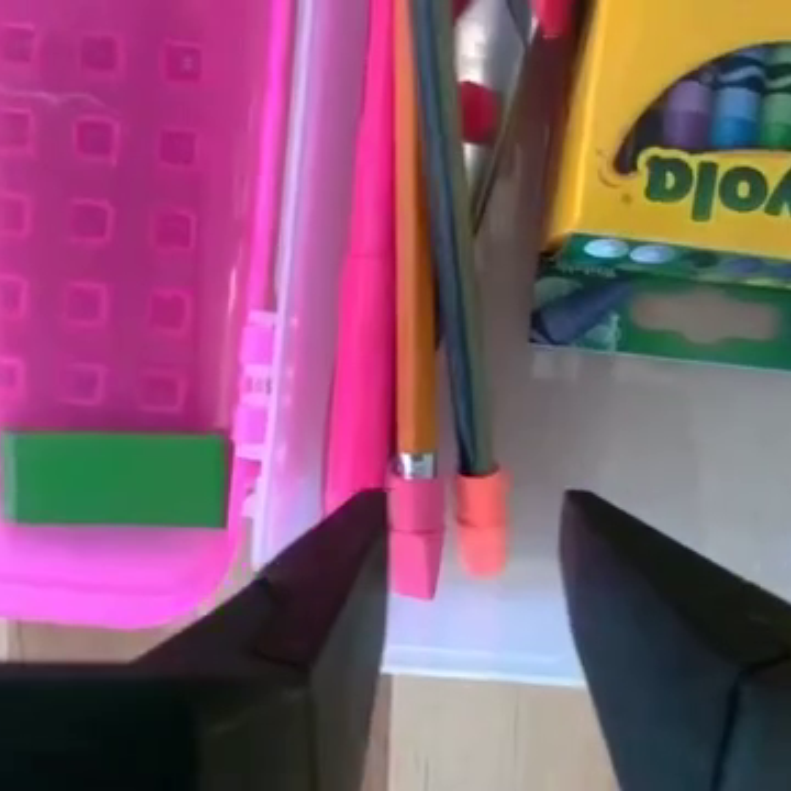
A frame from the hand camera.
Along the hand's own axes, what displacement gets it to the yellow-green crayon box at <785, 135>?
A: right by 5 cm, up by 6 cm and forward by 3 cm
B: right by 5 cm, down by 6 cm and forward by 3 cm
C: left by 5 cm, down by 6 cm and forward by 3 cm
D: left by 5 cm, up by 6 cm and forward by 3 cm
A
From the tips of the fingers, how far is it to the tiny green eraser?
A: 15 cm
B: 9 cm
B
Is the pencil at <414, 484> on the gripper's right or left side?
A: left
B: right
A
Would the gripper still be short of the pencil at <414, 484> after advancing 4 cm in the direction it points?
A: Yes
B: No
B
